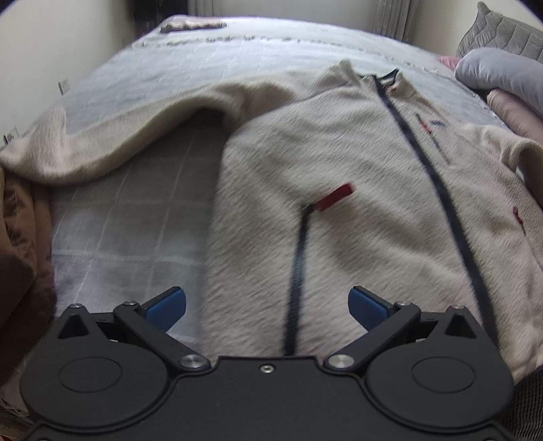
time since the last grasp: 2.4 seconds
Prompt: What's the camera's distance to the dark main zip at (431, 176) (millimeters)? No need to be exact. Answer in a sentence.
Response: The distance from the camera to the dark main zip at (431, 176) is 280 mm.

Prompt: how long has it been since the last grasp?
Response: it's been 2.4 seconds since the last grasp.

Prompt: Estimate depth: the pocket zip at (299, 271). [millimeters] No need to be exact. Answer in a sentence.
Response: From where the picture was taken, the pocket zip at (299, 271) is about 195 mm away.

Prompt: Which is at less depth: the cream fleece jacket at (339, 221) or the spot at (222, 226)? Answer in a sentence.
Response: In the depth comparison of the cream fleece jacket at (339, 221) and the spot at (222, 226), the closer one is the spot at (222, 226).

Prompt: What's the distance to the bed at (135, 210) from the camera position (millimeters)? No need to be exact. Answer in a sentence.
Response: The bed at (135, 210) has a depth from the camera of 230 mm.

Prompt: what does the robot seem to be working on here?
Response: probably folding or handling a jacket

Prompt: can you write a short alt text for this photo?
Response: a light fleece jacket with dark zips lies spread out on a grey surface in front of a black gripper.

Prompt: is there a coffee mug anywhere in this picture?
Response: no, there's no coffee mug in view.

